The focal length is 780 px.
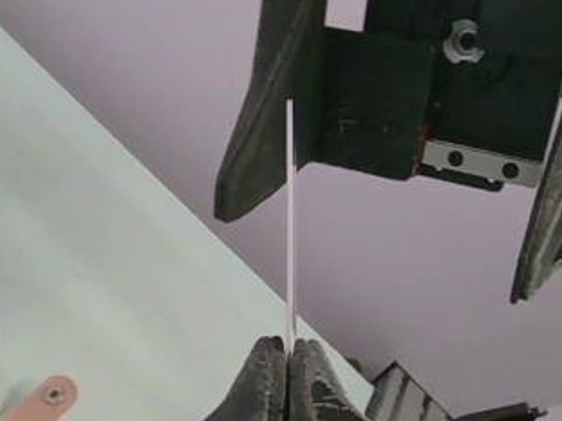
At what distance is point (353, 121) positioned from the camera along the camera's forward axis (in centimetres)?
28.5

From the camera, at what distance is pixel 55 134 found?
660 millimetres

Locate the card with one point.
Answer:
[291, 226]

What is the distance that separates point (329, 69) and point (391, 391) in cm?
50.3

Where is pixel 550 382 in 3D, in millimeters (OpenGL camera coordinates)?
(264, -168, -742)

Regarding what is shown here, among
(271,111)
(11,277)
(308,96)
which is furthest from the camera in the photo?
(11,277)

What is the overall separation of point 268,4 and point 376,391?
0.528m

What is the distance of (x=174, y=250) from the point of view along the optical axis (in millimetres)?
652

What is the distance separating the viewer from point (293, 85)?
251mm

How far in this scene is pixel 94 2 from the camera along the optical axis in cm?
77.7

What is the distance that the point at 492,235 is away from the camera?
72.6 cm

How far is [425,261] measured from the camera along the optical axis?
749mm

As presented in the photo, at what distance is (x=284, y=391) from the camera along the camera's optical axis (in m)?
0.113

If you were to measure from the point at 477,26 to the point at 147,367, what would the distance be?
0.332 m

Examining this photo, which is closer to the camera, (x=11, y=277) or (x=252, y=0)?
(x=11, y=277)

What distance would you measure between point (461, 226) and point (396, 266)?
0.244ft

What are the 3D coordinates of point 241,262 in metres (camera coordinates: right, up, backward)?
(-0.036, -0.049, -0.720)
